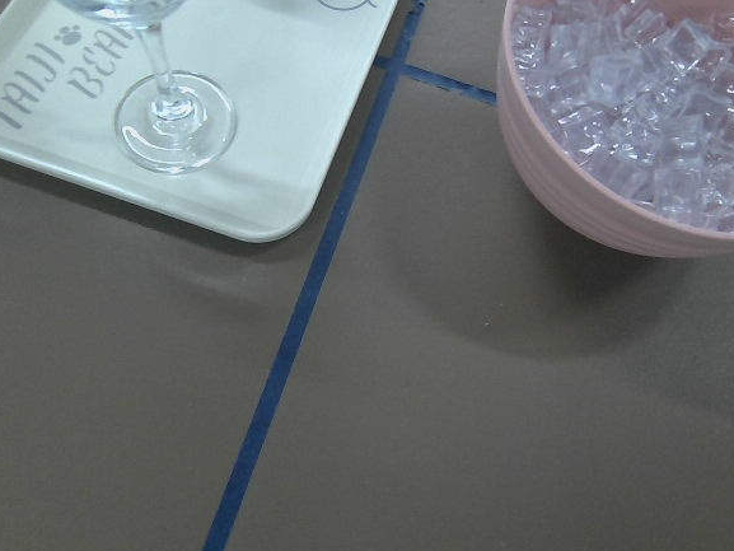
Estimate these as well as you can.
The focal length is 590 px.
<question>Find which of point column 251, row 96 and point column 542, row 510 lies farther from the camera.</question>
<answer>Point column 251, row 96.</answer>
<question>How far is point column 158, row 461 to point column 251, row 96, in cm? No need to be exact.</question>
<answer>22 centimetres.</answer>
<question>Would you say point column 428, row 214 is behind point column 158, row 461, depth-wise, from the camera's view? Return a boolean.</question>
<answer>True</answer>
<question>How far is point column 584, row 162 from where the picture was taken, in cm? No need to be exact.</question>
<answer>31 centimetres.</answer>
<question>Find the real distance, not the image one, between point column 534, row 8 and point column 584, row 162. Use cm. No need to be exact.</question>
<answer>10 centimetres.</answer>
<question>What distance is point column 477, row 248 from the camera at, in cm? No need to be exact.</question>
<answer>35 centimetres.</answer>
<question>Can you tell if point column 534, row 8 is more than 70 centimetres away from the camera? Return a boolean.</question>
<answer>False</answer>
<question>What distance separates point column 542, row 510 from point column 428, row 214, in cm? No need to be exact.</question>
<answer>18 centimetres.</answer>
